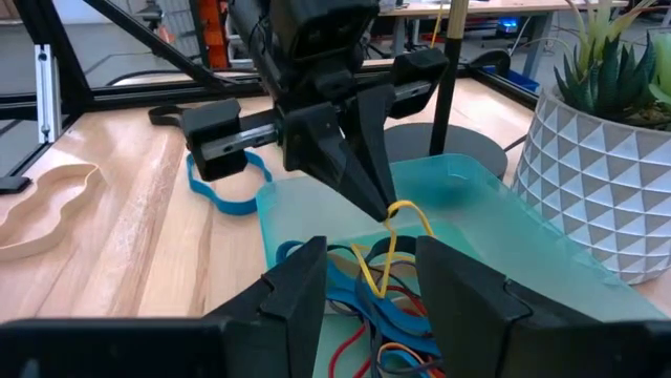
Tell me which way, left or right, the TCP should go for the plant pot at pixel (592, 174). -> That's right.
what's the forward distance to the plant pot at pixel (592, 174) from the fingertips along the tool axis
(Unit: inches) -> Approx. 4.7 inches.
